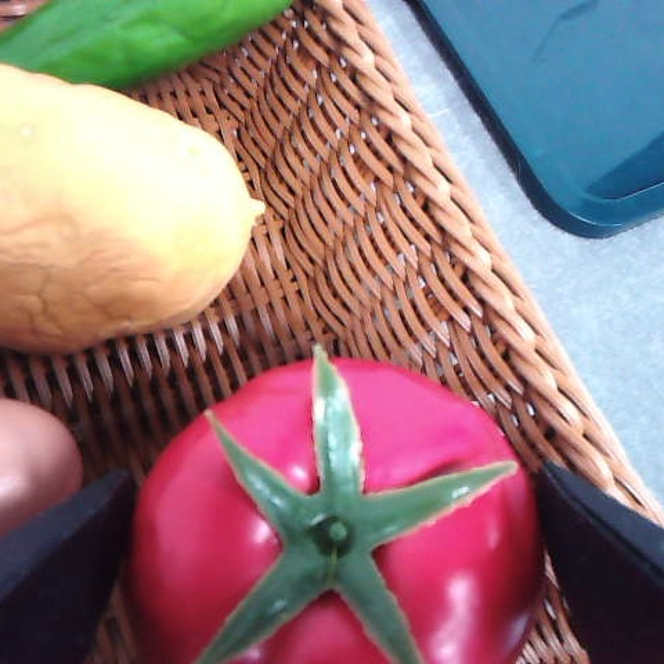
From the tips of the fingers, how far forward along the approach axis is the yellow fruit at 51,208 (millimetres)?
26 millimetres.
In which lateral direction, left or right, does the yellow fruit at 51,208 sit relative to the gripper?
Left.
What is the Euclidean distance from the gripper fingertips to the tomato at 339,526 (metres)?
0.019 metres.
